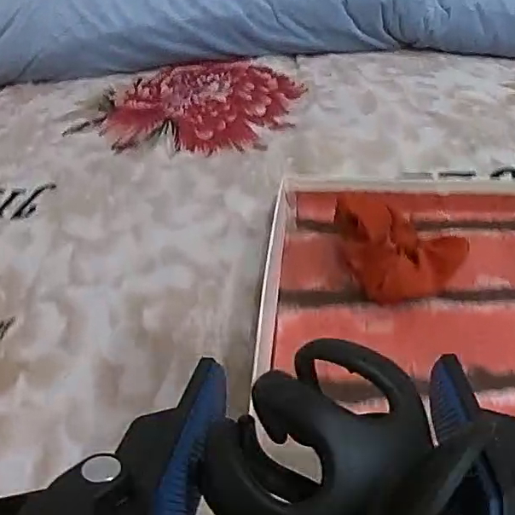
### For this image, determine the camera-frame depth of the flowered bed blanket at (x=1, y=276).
roughly 37.9 centimeters

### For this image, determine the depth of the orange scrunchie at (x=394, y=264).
roughly 34.7 centimeters

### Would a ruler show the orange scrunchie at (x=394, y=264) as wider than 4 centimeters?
yes

